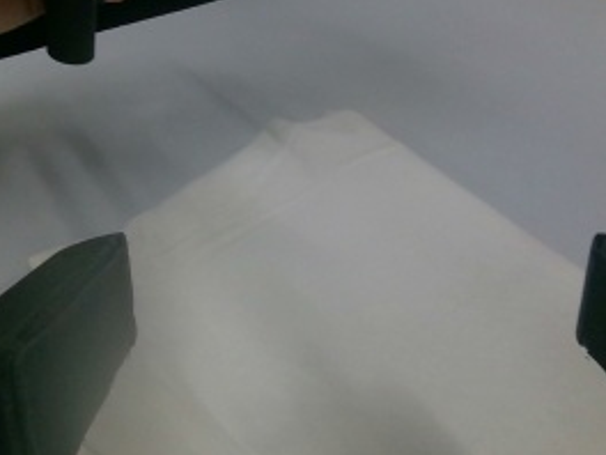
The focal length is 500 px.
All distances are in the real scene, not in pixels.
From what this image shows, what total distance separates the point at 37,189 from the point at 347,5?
0.28m

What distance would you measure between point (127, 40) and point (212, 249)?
0.26 meters

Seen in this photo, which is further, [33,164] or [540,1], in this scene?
[540,1]

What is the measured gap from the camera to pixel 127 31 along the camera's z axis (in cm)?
41.3

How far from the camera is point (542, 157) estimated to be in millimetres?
248

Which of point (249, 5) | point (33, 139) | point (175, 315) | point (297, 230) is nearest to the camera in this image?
point (175, 315)

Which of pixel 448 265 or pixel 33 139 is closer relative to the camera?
pixel 448 265

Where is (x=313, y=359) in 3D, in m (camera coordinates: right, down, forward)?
(0.004, 0.047, 0.179)

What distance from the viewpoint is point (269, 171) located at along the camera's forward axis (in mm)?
258

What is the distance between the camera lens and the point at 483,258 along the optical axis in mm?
202

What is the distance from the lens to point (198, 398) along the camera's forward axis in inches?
6.77

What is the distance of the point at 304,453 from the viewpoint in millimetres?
156

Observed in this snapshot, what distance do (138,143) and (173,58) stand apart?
0.357ft

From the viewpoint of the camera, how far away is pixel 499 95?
0.958 feet

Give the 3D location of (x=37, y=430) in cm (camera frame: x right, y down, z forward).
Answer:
(-3.3, 2.5, 6.3)

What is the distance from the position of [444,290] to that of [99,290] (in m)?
0.14

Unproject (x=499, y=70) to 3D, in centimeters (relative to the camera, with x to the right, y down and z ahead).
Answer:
(12.5, -10.0, 31.3)

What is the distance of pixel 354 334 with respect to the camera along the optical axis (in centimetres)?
18.5

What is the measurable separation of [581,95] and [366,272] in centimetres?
18.4

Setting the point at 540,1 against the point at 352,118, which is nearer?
the point at 352,118

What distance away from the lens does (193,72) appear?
0.35 meters

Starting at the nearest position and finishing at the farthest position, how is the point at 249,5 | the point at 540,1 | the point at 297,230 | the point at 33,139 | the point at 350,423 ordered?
the point at 350,423 → the point at 297,230 → the point at 33,139 → the point at 540,1 → the point at 249,5

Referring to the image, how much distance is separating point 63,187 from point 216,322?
0.14m
